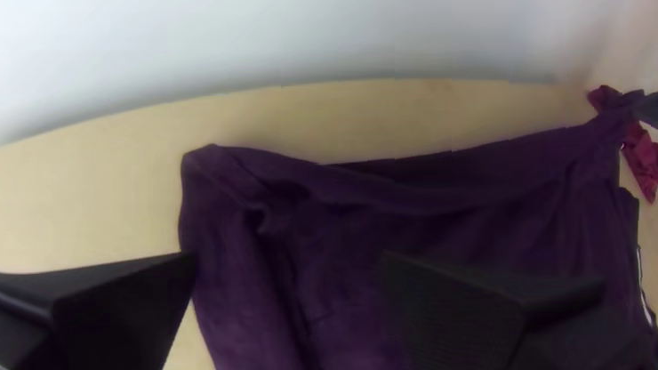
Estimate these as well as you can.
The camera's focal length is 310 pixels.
How far from the camera would you say the point at [325, 125] is? Reply in plain English.
Seen from the camera, the point at [325, 125] lies at a depth of 0.247 metres.
Estimate the camera's range to the point at [329, 336]. Reply in plain English.
Along the camera's viewing axis, the point at [329, 336] is 0.157 metres out.
distance the point at [231, 231] and the point at [329, 336]
Reply in plain English.
The actual distance between the point at [231, 231] and the point at [329, 336] is close to 0.083 metres.
How far away from the viewer does the point at [365, 95] sit? Reply in plain English.
From the lens, the point at [365, 95] is about 0.281 metres away.
What's the distance between the point at [325, 125] and the point at [301, 196]? Reply in plain English.
A straight line from the point at [325, 125] to the point at [301, 196] would be 0.084 metres long.
Does the camera see the point at [205, 152] at a greater distance than the point at [239, 4]?
No.
What is the direct line distance between the point at [205, 152] and the point at [239, 4]? Reply in plain English.
The point at [205, 152] and the point at [239, 4] sit about 0.191 metres from each other.
